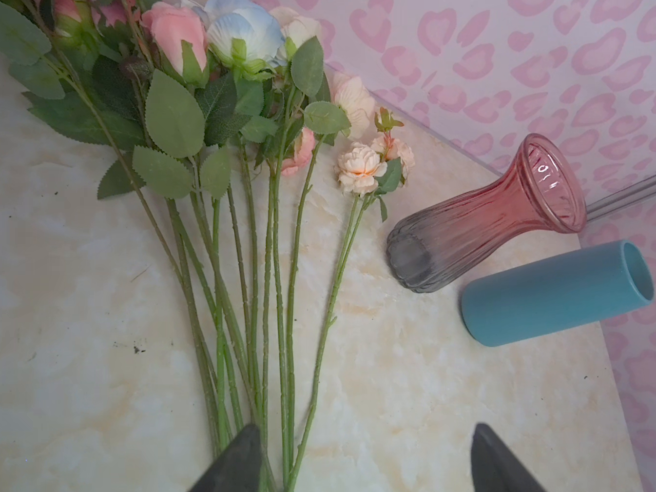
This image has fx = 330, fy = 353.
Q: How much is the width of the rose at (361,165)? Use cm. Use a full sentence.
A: Width-wise, the rose at (361,165) comes in at 5.9 cm.
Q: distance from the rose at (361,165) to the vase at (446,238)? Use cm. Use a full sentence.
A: Going straight from the rose at (361,165) to the vase at (446,238) covers 13.9 cm.
